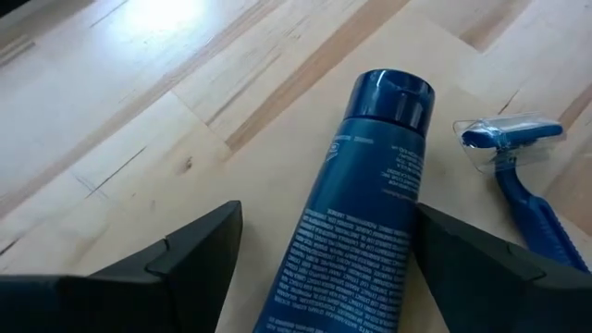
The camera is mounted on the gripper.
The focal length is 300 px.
Between the surface at (283, 141) and the blue tube at (356, 222), which is further from where the shot was taken? Answer in JSON.
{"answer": "surface at (283, 141)"}
Need depth of the surface at (461, 188) from the camera. [millimeters] Answer in JSON.
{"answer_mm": 112}
Find the real distance, not the image one, between the blue tube at (356, 222) and the surface at (461, 188). [millimeters] Answer in JSON.
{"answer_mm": 52}
Depth estimate for the surface at (24, 177), please. [millimeters] Answer in JSON.
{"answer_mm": 116}
depth of the surface at (174, 99)
[millimeters] Answer in JSON.
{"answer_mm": 127}
How far off is the surface at (165, 36) from whoever took this picture (millimeters)? Answer in JSON.
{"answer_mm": 138}
How far back from the lens is the surface at (566, 155) (millimeters)? Answer in JSON.
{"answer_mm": 115}
The surface at (400, 139) is how far from the camera (millimeters)? Answer in JSON.
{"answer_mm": 93}
